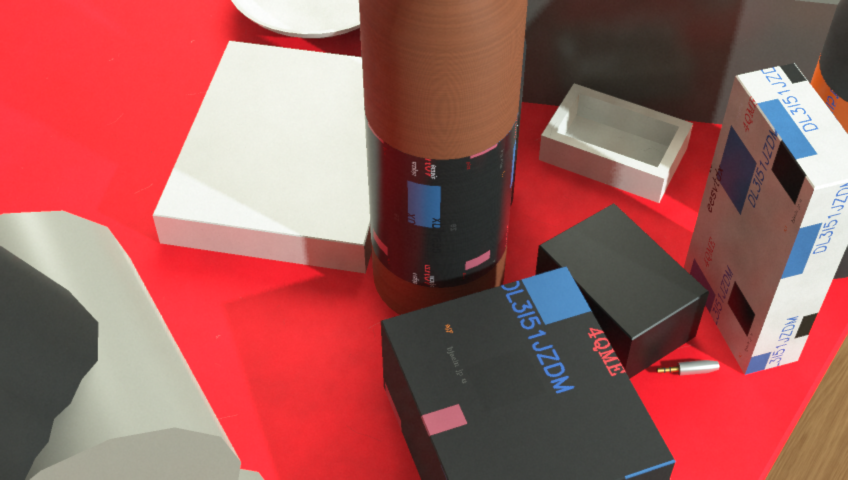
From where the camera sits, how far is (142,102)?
90.3 cm

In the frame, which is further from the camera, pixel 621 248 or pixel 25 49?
pixel 25 49

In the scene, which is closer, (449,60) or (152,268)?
(449,60)

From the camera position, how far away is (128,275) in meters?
0.377

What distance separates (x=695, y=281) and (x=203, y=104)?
37.0cm

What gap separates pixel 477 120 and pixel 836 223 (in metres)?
0.202

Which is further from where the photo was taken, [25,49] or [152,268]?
[25,49]

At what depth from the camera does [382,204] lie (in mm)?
704

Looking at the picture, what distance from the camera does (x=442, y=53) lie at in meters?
0.592

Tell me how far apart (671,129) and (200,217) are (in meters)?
0.339

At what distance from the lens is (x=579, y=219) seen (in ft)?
2.716

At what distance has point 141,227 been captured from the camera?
0.823 m

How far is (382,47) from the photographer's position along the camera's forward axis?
1.988ft

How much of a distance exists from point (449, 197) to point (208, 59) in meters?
0.338

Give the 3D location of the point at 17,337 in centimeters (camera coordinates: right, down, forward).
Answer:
(-10.2, 2.4, 29.9)

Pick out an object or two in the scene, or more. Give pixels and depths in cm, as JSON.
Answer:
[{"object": "box", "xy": [628, 286], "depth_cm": 72.9}]

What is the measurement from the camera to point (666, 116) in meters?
0.857

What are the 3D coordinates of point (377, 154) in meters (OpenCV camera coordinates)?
(-0.026, -0.048, 0.675)
